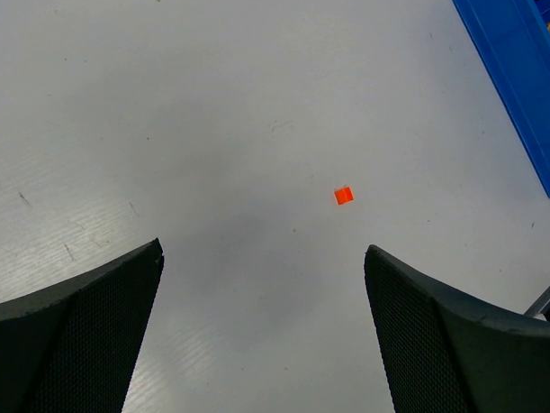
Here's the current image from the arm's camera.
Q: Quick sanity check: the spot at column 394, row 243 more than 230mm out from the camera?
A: yes
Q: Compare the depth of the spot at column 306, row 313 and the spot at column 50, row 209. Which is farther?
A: the spot at column 306, row 313
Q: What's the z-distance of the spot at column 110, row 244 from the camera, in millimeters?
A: 314mm from the camera.
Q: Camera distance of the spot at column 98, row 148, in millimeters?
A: I'd estimate 318mm.
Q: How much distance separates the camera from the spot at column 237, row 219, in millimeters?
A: Approximately 356mm.
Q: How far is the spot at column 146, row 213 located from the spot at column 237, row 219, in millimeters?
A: Close to 87mm.
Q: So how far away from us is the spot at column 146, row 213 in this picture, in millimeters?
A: I'd say 327mm.
